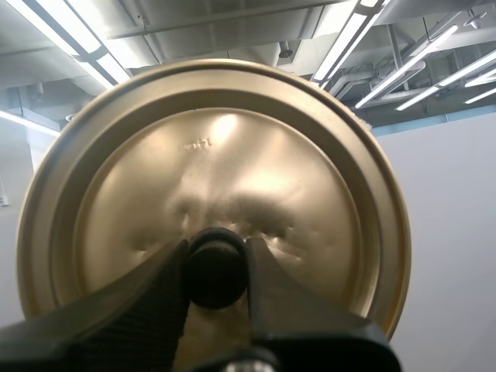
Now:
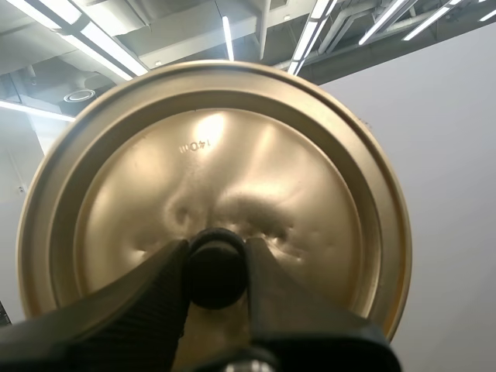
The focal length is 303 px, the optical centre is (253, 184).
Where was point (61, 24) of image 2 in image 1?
[80, 52]
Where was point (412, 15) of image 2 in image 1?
[406, 89]
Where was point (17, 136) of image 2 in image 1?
[10, 146]
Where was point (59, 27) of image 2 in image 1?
[77, 54]
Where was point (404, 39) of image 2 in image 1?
[397, 108]
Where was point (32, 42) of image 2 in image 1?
[47, 63]
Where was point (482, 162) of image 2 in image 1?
[463, 240]
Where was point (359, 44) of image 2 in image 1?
[356, 107]
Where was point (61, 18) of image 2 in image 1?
[81, 46]
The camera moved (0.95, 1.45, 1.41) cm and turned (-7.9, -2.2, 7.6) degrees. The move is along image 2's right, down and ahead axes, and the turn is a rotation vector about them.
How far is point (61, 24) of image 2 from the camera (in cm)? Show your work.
Same point in image 1: (80, 52)
Lens distortion: small
Corrected for the turn = (80, 52) rotated by (7.9, 2.2, -7.6) degrees = (65, 28)
Disparity in x = 65 − 61 = 4 px, too small to triangulate
Depth ≈ 175.5 cm
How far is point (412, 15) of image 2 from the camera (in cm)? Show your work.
Same point in image 1: (406, 89)
Lens distortion: small
Corrected for the turn = (406, 89) rotated by (7.9, 2.2, -7.6) degrees = (413, 16)
Disparity in x = 413 − 412 = 1 px, too small to triangulate
Depth ≈ 418.8 cm
